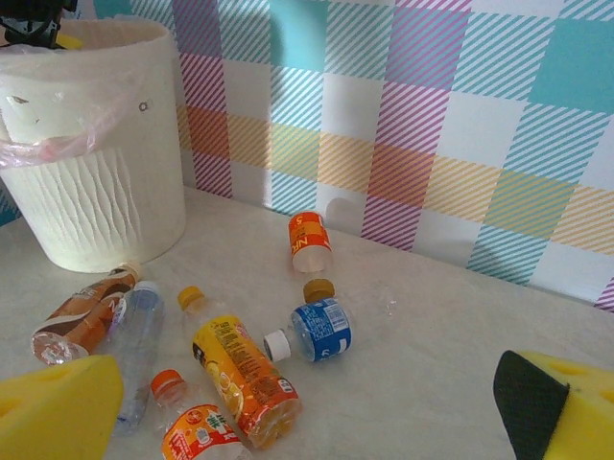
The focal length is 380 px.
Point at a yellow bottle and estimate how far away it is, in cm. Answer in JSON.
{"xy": [263, 402], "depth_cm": 33.1}
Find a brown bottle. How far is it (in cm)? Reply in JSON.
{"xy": [75, 328], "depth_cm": 39.6}
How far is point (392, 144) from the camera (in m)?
0.545
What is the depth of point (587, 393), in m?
0.067
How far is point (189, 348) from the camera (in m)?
0.447
